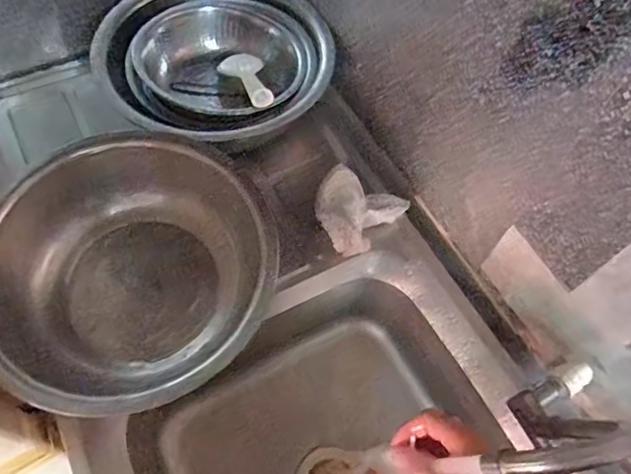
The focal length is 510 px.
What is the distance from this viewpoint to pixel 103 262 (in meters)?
0.619

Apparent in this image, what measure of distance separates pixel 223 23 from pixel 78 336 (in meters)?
0.495

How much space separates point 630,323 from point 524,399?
0.123 meters

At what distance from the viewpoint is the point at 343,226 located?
66.2cm

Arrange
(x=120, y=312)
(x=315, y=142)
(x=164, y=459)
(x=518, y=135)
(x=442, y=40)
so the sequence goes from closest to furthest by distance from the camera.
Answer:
(x=518, y=135), (x=442, y=40), (x=120, y=312), (x=164, y=459), (x=315, y=142)

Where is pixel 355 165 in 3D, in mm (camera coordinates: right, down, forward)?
(62, -112, 800)

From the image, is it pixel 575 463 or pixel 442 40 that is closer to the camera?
pixel 575 463

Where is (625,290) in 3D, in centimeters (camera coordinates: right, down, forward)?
(28.0, 4.8, 46.6)

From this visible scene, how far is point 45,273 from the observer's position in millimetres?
582

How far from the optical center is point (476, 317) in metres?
0.650

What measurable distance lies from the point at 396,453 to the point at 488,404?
0.722ft

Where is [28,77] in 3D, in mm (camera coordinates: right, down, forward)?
(-479, -266, 833)

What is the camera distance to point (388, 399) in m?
0.769

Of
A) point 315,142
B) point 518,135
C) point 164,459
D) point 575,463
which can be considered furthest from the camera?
point 315,142

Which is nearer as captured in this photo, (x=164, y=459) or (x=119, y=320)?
(x=119, y=320)

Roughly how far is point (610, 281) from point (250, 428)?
20.56 inches

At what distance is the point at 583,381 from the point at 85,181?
0.604 meters

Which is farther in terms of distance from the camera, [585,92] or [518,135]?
[518,135]

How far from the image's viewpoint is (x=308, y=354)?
79.9 centimetres

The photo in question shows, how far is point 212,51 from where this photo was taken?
793 millimetres

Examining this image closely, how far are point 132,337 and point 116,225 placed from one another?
0.460ft

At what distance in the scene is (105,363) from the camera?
595 mm

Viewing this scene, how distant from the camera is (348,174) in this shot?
709mm
